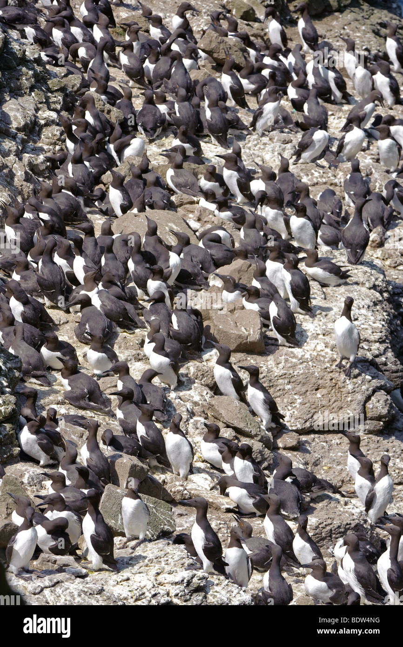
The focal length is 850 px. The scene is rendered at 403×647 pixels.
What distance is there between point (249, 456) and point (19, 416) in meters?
2.71

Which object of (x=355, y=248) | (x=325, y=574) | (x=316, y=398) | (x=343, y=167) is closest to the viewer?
(x=325, y=574)

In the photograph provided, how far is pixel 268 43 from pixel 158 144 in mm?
6833

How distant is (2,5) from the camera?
17.5 metres

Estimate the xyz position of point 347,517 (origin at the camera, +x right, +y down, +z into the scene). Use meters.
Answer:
(1.77, 2.35, 10.27)

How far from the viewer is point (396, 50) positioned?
2264 centimetres

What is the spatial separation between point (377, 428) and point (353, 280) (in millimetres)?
2761

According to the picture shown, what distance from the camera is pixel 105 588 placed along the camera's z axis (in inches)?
271

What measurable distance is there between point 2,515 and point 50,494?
0.71 meters

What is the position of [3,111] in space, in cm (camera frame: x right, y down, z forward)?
(-355, -381, 1518)

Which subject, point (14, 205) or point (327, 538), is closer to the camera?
point (327, 538)

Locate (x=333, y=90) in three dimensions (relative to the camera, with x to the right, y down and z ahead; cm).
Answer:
(311, -548, 1992)

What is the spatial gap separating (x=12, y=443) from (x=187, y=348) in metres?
3.39

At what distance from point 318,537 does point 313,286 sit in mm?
4783

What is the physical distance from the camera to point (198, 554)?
8141 millimetres

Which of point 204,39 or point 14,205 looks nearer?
point 14,205

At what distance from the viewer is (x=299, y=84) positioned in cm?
1897

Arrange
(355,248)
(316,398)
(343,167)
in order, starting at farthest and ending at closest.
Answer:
(343,167), (355,248), (316,398)

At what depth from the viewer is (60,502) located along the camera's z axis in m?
7.92

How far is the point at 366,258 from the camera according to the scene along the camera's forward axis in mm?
15789

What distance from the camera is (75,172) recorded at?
14703 millimetres

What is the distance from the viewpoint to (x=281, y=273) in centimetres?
1287
